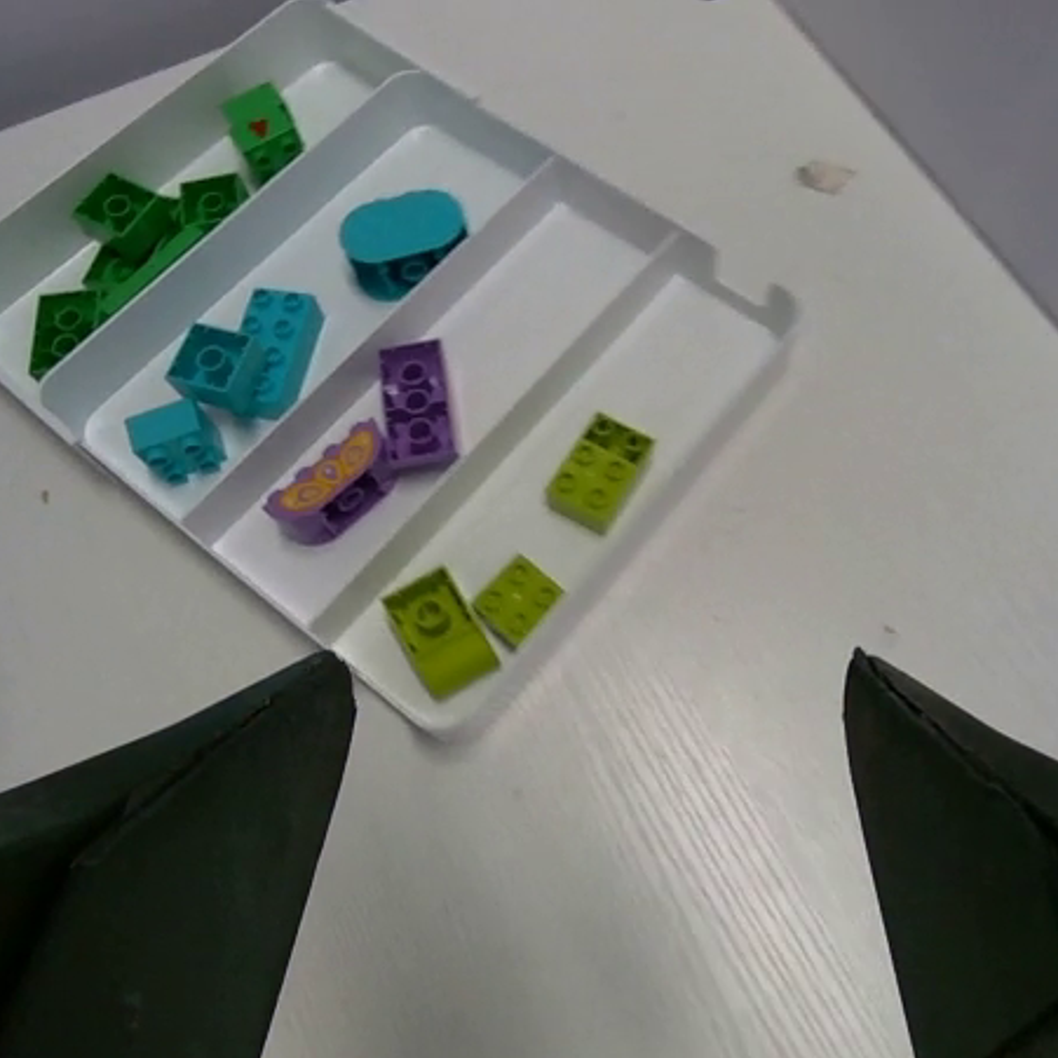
To set a cup down as far from the purple brick at (336, 489) as possible, which side of the image should it go on, right or left?
right
Which side of the purple brick at (336, 489) is the midpoint between the yellow-green lego at (519, 599) and the purple brick at (336, 489), left or right?
right
